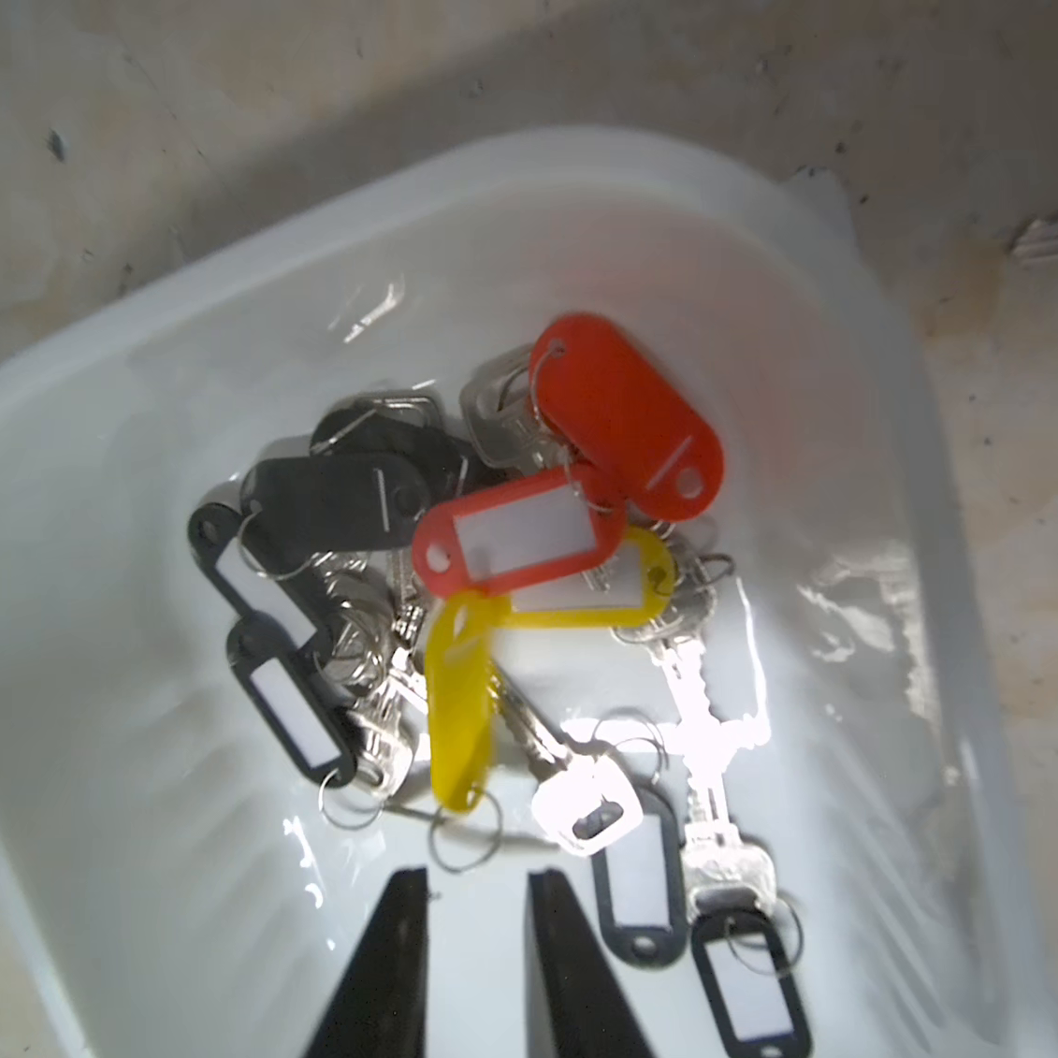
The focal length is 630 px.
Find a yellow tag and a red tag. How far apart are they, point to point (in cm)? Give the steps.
Yellow tag: at (458, 652), depth ≈ 13.4 cm
Red tag: at (608, 403), depth ≈ 13.2 cm
Offset across the image ≈ 5.8 cm
Depth offset = 13.4 - 13.2 = 0.2 cm
Distance = √(offset across the image² + depth offset²) = √(5.8² + 0.2²) = 5.8 cm
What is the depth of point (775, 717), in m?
0.146
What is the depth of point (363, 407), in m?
0.145
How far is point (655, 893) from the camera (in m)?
0.160
